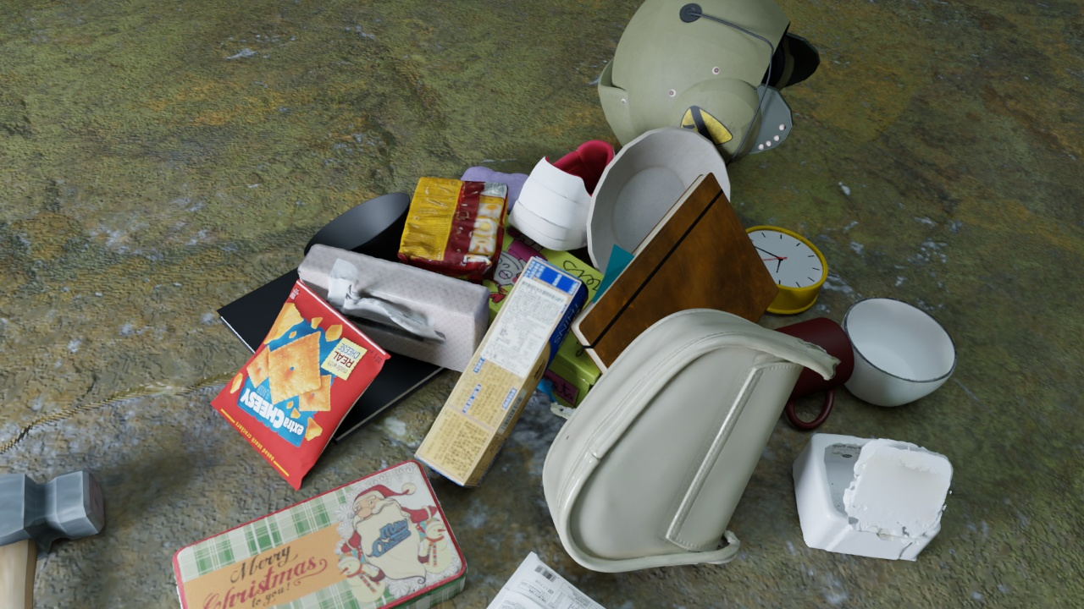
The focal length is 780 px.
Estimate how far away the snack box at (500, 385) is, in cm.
69.4
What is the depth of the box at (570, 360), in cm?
79.9
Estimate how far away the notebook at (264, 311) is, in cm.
79.2
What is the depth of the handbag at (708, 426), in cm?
65.4
